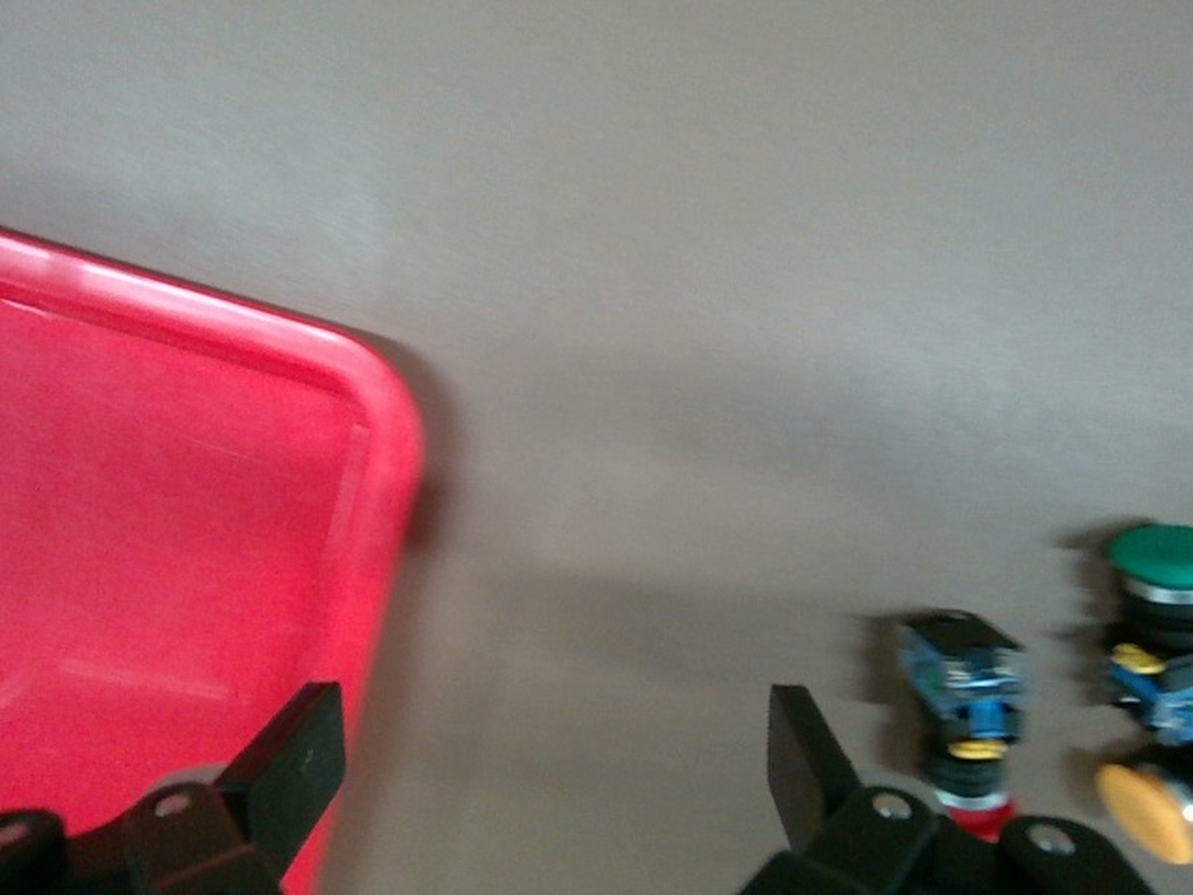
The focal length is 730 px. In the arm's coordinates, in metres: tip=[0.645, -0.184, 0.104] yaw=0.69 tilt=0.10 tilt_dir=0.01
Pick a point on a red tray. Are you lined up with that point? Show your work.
Red tray: pixel (209, 452)
Going straight down, the gripper lands at: (553, 579)
Error right in the image ≈ -0.119 m
Error up in the image ≈ 0.053 m
Image right, in the arm's axes = (cos(yaw), sin(yaw)) = (cos(0.69), sin(0.69)) = (0.771, 0.637)
Image up, in the arm's axes = (-sin(yaw), cos(yaw)) = (-0.637, 0.771)
Move = error right · image right + error up · image up = -0.119 · (0.771, 0.637) + 0.053 · (-0.637, 0.771) = (-0.126, -0.035) m
New position = tip + move = (0.645, -0.184) + (-0.126, -0.035) = (0.519, -0.219) m
Length of the move = √((-0.126)² + (-0.035)²) = 0.131 m
Lined up (within 0.02 m)? 0.131 ≥ 0.02, so no
